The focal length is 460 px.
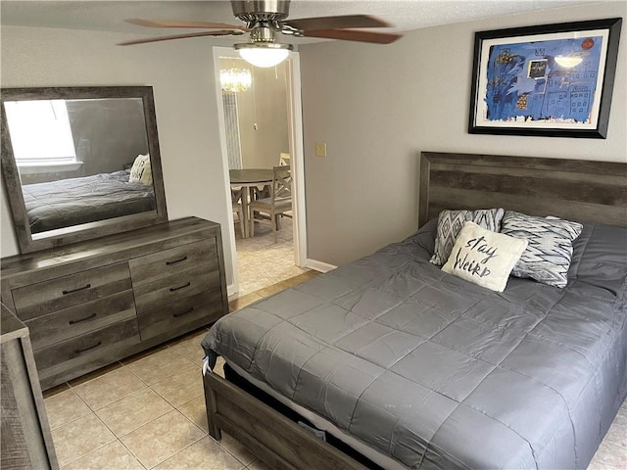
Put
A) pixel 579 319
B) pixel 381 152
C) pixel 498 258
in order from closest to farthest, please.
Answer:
1. pixel 579 319
2. pixel 498 258
3. pixel 381 152

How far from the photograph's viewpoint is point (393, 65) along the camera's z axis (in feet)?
11.2

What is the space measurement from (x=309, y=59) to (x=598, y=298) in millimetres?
2877

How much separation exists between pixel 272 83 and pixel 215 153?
3286 mm

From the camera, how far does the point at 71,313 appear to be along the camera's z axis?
2.71 meters

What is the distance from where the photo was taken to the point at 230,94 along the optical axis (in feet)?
21.8

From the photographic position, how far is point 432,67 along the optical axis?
3.21m

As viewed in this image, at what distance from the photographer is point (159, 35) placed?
2.99 m

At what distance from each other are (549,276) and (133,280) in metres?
2.46

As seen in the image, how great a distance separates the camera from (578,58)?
260 centimetres

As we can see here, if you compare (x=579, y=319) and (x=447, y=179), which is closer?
(x=579, y=319)

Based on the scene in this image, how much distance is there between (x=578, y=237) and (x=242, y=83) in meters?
4.48

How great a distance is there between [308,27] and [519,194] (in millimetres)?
1841

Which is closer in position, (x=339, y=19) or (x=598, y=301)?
(x=339, y=19)

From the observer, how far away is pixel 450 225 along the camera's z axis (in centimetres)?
288

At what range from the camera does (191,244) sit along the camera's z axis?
3.20m

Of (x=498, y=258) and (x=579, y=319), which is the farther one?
(x=498, y=258)

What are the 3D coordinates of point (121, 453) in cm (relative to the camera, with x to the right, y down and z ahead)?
(-95, 108, 227)

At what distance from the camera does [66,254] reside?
9.16 feet

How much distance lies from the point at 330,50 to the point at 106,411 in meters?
3.08

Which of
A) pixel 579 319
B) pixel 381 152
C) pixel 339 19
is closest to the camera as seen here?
pixel 339 19

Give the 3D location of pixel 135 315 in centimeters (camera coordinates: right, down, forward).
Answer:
(-116, 53, 300)

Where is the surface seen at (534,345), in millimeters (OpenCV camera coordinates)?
(913, 456, 1895)
